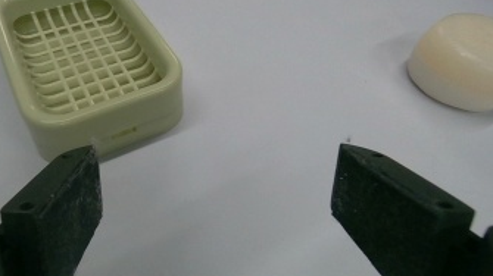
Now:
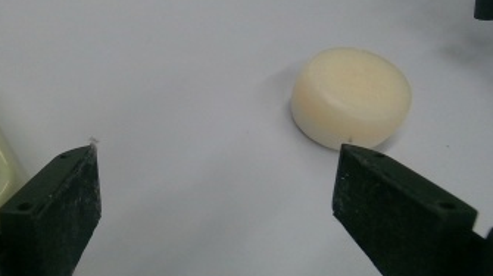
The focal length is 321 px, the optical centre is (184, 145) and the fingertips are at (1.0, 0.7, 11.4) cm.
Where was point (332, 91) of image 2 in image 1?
[465, 45]
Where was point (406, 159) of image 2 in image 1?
out of view
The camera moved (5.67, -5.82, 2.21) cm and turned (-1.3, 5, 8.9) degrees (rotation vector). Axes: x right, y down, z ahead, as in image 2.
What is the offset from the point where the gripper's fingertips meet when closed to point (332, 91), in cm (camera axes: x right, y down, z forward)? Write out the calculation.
Match in image 1: (465, 45)
Lens distortion: small
Corrected for the turn = (465, 45) rotated by (1.3, -5, -8.9) degrees = (403, 6)
Shift in y = 6 - 91 = -85 px
Pixels from centre = 6 - 145 = -139 px
Depth = (focal length × move down - pixels from centre × move ahead) / shift = (321 × (-5.82) - (-139) × 2.21) / (-85) = (-1868.22 - (-307.19)) / (-85) = -1561.03 / (-85) = 18.4 cm
Right of the camera = (x - centre x) × depth / focal length = (332 - 184) × 18.4 / 321 = 8.5 cm
Down from the camera = (y - centre y) × depth / focal length = (91 - 145) × 18.4 / 321 = -3.1 cm
Offset = (right, down, depth) - fingertips = (8.5, -3.1, 18.4) - (1.0, 0.7, 11.4) = (7.5, -3.8, 7.0) cm
Between the fingers? no
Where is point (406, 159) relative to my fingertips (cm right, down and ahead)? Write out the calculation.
Match in image 1: out of view, so can't triangulate
Depth by eye ≈ 20.0 cm
Right of the camera ≈ 14.0 cm
Down from the camera ≈ 0.9 cm
Offset = (right, down, depth) - fingertips = (14.0, 0.9, 20.0) - (1.0, 0.7, 11.4) = (13.0, 0.2, 8.6) cm
Between the fingers? no
